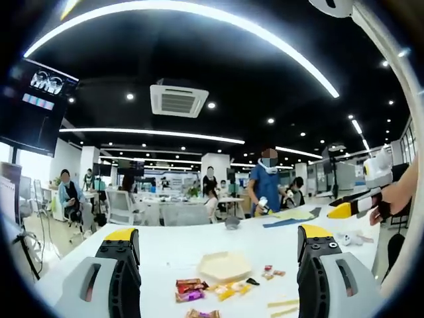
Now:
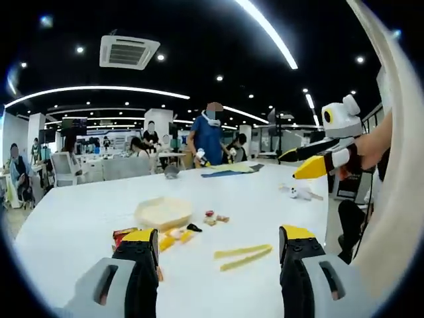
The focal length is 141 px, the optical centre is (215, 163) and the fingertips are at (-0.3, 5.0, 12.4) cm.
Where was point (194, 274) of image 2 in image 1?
out of view
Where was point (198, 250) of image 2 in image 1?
[254, 301]
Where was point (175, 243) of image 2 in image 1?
[235, 294]
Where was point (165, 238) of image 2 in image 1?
[226, 291]
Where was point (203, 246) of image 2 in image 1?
[259, 297]
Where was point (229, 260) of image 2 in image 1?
[279, 309]
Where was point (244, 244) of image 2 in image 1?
[294, 296]
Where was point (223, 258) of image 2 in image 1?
[274, 307]
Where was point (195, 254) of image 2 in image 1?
[251, 304]
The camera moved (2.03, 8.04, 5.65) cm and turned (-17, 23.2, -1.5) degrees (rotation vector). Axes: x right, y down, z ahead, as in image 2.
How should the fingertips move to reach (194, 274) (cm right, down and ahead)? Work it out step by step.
In image 1: out of view, so can't triangulate
Estimated depth: about 21.5 cm
Right of the camera: about -4.3 cm
Down from the camera: about 22.3 cm
Offset = (right, down, depth) - fingertips = (-4.3, 22.3, 21.5) - (-0.3, 5.0, 12.4) = (-4.0, 17.3, 9.1) cm
Would closing now pinch that exact spot? no
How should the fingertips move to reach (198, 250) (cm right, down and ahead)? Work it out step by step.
In image 1: (254, 301)
Lens distortion: too large to triangulate
Estimated depth: about 29.6 cm
Right of the camera: about -4.3 cm
Down from the camera: about 21.2 cm
Offset = (right, down, depth) - fingertips = (-4.3, 21.2, 29.6) - (-0.3, 5.0, 12.4) = (-4.0, 16.2, 17.2) cm
Would closing now pinch that exact spot? no
